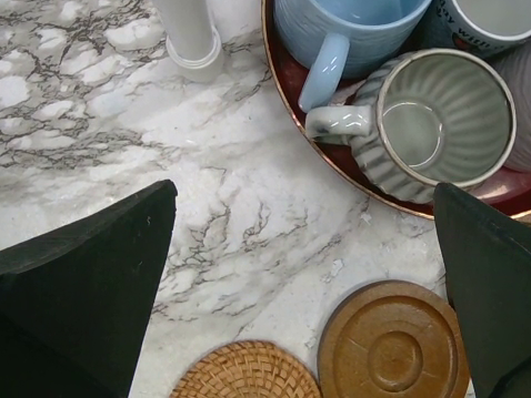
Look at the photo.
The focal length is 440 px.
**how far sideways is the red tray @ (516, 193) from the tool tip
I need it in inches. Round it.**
6in to the right.

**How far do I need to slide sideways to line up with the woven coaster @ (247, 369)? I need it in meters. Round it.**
0.04m to the left.

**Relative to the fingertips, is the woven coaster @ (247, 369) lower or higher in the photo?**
Lower.

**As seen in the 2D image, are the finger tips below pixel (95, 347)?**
No.

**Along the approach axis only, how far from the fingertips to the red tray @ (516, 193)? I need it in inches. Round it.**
4in.

